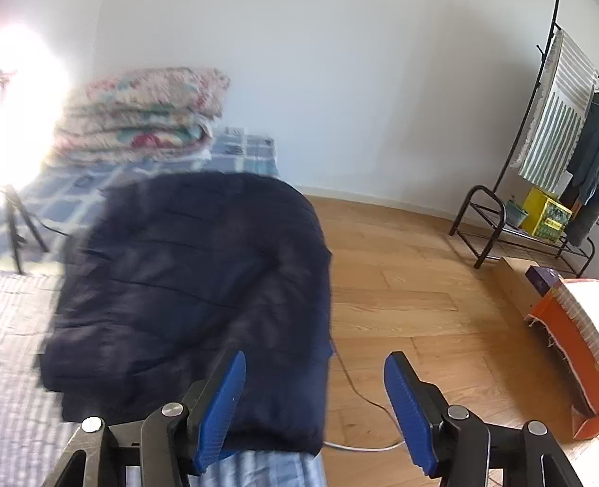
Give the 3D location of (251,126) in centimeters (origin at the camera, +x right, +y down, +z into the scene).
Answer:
(-24.5, -59.4, 136.2)

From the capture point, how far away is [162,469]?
4.4 cm

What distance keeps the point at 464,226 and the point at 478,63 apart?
1.07 metres

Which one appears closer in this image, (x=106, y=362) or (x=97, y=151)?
(x=106, y=362)

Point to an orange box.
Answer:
[578,351]

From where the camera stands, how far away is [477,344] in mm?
902

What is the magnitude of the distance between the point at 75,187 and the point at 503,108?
2.18m

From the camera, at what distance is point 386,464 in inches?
20.94

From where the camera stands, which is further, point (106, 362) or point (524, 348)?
point (524, 348)

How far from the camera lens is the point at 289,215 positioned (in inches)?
13.63

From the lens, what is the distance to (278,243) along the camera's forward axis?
0.31 metres

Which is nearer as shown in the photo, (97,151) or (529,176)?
(97,151)

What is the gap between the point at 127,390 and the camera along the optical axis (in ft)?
0.55

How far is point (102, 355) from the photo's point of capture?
0.581 ft

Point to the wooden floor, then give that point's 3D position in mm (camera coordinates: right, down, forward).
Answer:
(405, 280), at (440, 150, 1139)

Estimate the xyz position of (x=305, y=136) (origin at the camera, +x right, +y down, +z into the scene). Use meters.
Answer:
(0.025, -0.557, 1.426)

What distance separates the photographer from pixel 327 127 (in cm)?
141.4

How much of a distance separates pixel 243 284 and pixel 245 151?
3.166 ft

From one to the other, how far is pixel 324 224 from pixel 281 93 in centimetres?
69.4

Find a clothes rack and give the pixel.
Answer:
[584, 139]
